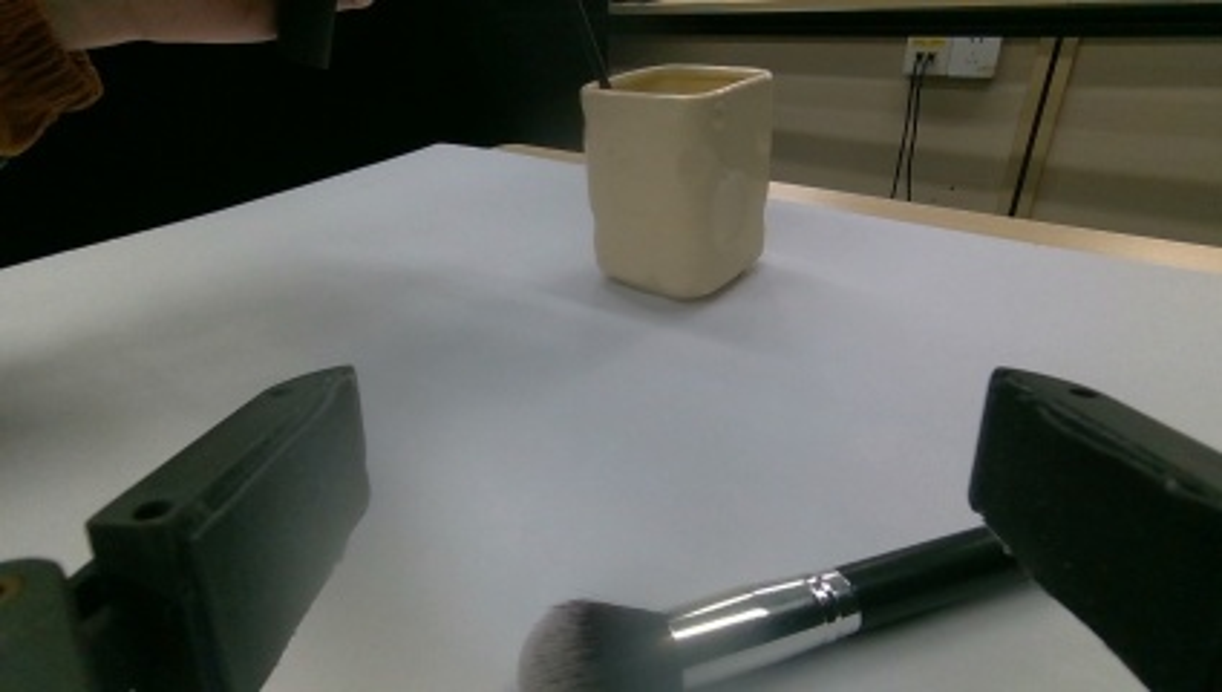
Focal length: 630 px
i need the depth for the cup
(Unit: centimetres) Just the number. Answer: 28.6
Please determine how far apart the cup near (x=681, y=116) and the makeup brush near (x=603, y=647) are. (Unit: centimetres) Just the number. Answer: 22.6
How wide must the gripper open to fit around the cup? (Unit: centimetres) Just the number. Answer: 9.6
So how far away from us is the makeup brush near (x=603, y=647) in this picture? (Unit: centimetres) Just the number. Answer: 14.7
